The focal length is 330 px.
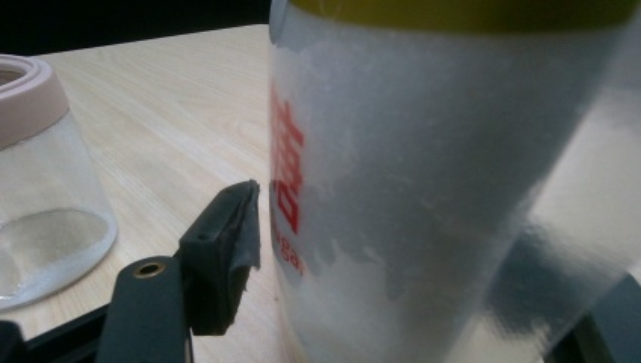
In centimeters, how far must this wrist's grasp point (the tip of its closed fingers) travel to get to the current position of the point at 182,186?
16.2

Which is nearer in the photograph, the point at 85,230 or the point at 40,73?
the point at 40,73

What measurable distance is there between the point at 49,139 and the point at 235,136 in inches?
6.62

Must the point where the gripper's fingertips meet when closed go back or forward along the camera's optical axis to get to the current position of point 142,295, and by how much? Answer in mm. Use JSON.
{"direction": "back", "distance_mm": 54}

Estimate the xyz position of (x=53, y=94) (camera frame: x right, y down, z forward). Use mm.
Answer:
(-111, -36, 136)

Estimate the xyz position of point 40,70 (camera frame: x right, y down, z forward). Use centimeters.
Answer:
(-12.1, -4.8, 14.0)

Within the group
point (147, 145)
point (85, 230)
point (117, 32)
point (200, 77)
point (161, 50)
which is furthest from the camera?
point (117, 32)

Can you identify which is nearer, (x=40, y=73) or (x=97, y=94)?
(x=40, y=73)

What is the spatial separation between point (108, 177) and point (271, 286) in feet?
0.531

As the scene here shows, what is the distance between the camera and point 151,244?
0.187m

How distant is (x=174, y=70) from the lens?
447 millimetres

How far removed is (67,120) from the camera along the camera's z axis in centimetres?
14.6

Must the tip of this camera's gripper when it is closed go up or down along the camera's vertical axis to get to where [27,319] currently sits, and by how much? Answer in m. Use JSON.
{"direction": "down", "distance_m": 0.056}

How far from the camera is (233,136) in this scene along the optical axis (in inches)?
11.67

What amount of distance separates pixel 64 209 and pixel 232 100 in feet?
0.794

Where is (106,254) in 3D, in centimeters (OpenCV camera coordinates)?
(-11.7, 4.0, 17.9)

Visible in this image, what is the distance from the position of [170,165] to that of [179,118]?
88 mm

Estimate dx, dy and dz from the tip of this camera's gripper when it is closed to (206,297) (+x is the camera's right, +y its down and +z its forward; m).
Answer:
(-0.033, 0.018, -0.041)

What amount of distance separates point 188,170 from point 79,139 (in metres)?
0.096

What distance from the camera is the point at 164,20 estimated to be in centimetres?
71.1

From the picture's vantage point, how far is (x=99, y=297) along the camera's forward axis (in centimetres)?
15.7

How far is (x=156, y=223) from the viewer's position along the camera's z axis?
201 millimetres

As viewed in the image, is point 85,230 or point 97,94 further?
point 97,94

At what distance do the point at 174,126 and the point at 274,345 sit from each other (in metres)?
0.242

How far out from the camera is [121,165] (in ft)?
0.832

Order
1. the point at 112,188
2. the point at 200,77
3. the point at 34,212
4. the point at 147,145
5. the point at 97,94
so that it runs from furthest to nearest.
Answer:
the point at 200,77
the point at 97,94
the point at 147,145
the point at 112,188
the point at 34,212

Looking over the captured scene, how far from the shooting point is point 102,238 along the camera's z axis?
0.567ft
